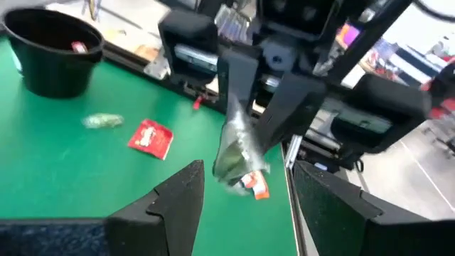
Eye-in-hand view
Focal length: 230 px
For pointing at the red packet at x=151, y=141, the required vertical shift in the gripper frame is down.
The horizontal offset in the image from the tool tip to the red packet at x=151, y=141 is 6.7 inches left.
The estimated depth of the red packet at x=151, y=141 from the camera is 18.3 inches.
